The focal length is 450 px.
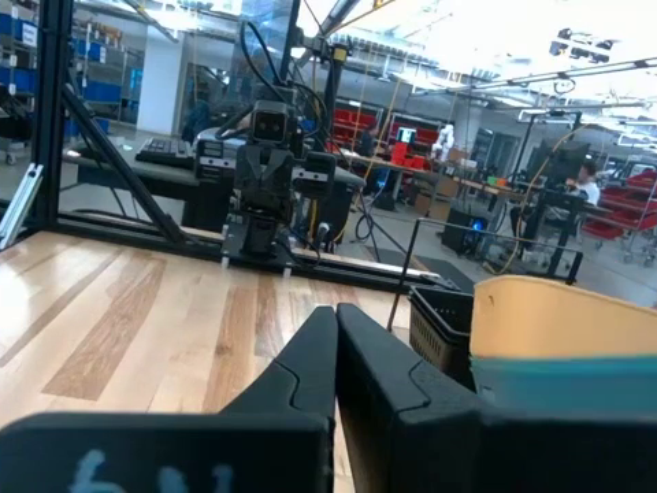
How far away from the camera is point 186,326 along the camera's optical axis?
1.696 ft

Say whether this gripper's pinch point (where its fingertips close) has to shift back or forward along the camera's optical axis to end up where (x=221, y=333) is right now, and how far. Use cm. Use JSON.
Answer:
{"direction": "forward", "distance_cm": 41.3}

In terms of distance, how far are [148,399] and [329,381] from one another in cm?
36.9

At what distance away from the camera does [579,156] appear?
5103 millimetres

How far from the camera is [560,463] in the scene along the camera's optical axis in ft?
0.122

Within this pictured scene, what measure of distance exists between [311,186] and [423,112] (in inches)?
193.98

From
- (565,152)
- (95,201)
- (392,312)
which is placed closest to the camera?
(392,312)

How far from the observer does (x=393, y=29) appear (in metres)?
4.910

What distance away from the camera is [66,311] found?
0.482 metres

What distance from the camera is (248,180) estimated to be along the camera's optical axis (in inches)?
22.94

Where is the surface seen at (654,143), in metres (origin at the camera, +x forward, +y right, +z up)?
(5.160, 3.587, 1.141)

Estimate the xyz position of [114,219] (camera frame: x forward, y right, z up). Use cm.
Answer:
(79.0, -39.8, 5.0)

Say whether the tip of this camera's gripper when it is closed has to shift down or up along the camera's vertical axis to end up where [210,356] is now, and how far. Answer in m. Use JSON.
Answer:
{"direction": "down", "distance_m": 0.100}

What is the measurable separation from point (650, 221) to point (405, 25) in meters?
3.569

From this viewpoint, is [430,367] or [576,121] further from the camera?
[576,121]

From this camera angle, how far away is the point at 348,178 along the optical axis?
1.195 metres

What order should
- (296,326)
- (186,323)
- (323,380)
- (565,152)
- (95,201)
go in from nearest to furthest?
(323,380) → (186,323) → (296,326) → (95,201) → (565,152)

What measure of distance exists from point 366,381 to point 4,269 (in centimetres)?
63.2

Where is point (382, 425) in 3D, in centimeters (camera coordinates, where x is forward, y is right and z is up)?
(7.0, 0.8, -2.8)

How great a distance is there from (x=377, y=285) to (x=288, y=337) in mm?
302

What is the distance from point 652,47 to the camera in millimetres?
4793

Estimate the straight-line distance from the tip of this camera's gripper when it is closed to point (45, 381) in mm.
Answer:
371

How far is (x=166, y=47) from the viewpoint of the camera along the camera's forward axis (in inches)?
183.40

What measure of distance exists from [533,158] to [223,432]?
5.782 m

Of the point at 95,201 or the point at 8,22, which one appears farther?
the point at 8,22

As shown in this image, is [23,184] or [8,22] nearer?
[23,184]

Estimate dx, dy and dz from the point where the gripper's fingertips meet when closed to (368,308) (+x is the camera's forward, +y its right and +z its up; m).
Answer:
(0.610, 0.062, -0.081)
